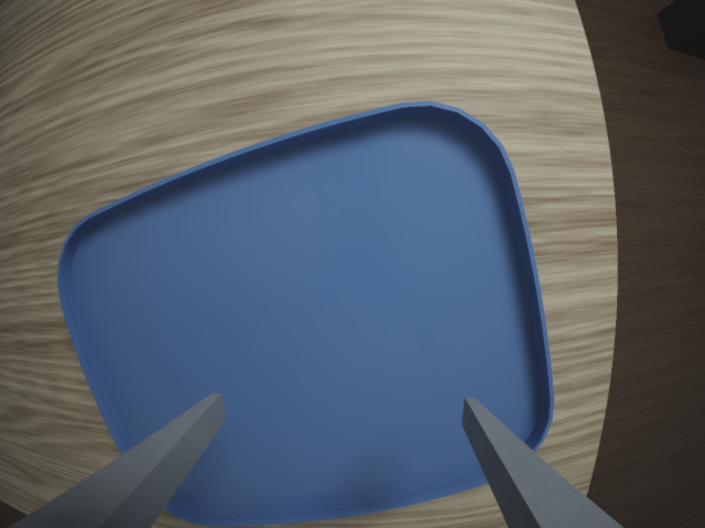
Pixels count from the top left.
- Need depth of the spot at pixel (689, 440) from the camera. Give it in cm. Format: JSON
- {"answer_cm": 103.7}
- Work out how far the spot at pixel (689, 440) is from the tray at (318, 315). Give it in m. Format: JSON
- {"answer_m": 1.998}
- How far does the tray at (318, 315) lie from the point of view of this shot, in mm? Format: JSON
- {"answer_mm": 169}
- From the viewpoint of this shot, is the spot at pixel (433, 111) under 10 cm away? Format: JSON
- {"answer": false}
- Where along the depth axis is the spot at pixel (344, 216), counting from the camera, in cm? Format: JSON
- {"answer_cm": 16.4}
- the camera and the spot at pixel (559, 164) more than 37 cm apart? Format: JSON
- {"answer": false}
